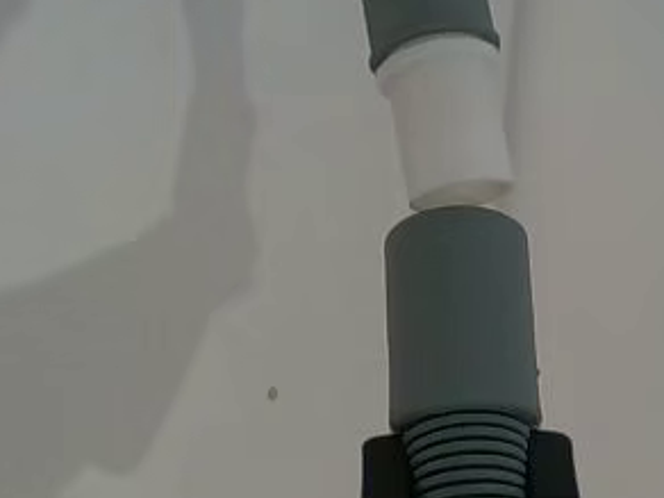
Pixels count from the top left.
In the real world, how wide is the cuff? 2.8 centimeters
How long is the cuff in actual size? 4.1 centimeters
